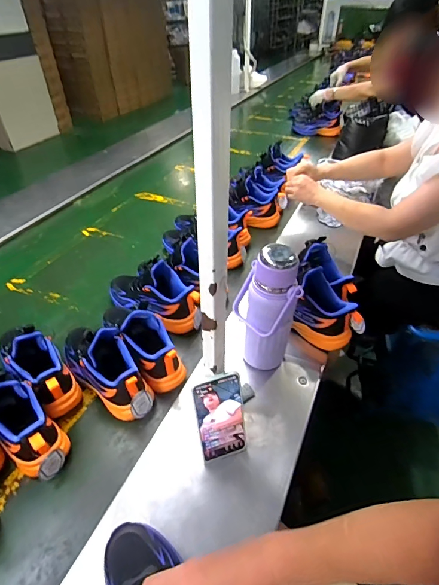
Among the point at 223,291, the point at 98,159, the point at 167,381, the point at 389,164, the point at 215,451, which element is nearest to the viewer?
the point at 223,291

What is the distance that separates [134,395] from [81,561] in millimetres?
237

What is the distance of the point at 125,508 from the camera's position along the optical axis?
0.531 metres

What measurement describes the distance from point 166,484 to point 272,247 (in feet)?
1.380

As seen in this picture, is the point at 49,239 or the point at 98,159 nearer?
the point at 49,239

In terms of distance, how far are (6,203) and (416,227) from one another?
143.0cm

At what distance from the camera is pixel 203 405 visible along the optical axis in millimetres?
523

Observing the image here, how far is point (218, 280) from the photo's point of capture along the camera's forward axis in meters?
0.416

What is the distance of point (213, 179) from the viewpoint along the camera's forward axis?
0.327 m

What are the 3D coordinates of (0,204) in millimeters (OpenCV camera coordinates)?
(-852, -343, 1361)

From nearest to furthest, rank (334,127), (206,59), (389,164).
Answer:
1. (206,59)
2. (389,164)
3. (334,127)

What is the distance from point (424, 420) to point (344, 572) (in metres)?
1.242

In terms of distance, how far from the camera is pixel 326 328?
0.731m

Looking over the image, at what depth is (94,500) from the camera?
1.837ft

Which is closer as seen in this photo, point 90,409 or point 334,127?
point 90,409

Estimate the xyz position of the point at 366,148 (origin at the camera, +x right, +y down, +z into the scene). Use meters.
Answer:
(0.618, -0.606, 1.467)

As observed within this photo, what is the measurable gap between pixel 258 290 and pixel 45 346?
0.413 m

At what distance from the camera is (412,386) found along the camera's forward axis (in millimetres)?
1341

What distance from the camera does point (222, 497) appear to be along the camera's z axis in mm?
534

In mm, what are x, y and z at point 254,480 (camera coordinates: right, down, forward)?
(56, 301, 559)

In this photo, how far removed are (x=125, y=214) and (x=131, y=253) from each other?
250 mm

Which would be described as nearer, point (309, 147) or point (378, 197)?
point (378, 197)

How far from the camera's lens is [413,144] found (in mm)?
1067
